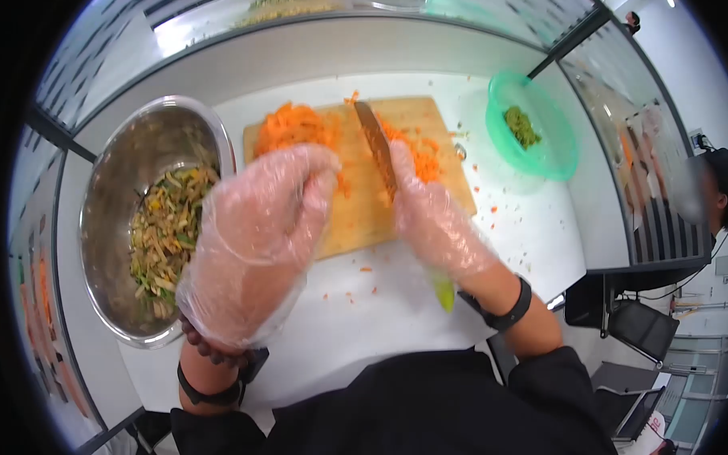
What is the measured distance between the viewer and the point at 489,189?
38.0 centimetres

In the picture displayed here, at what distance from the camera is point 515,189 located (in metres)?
0.386

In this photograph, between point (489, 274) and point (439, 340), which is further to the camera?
point (439, 340)

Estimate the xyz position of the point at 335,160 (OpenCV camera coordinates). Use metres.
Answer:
(-0.022, -0.049, 0.175)

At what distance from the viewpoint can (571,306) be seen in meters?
0.739

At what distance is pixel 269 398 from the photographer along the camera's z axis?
0.282 m

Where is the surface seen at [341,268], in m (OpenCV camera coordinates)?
(-0.030, 0.054, 0.324)

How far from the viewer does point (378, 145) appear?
0.304m

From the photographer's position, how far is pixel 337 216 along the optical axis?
0.318 metres

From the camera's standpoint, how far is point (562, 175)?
407 millimetres

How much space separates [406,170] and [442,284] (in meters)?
0.130

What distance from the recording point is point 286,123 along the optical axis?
0.288m

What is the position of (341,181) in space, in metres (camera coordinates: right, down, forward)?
(-0.030, -0.061, 0.324)

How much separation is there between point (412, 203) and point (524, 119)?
380 mm

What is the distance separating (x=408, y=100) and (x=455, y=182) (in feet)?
0.506

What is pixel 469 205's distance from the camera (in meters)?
0.347

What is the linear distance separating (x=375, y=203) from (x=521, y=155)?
31.9 centimetres

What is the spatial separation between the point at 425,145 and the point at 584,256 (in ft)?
1.497

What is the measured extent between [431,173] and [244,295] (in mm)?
296
